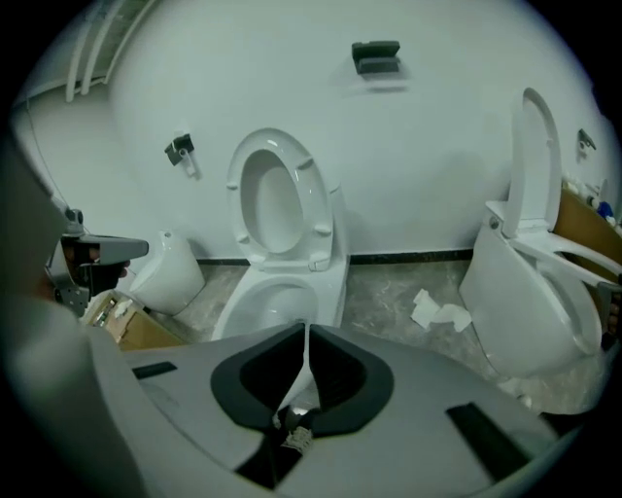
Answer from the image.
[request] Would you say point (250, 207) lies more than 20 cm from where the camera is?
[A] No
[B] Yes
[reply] [B] Yes
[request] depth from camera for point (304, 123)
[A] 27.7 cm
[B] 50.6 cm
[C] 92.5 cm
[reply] [B] 50.6 cm
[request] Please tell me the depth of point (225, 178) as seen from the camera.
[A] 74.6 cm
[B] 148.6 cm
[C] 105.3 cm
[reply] [A] 74.6 cm
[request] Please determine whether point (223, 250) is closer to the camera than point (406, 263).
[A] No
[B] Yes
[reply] [A] No
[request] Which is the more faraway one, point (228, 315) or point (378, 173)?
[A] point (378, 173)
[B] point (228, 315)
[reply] [A] point (378, 173)
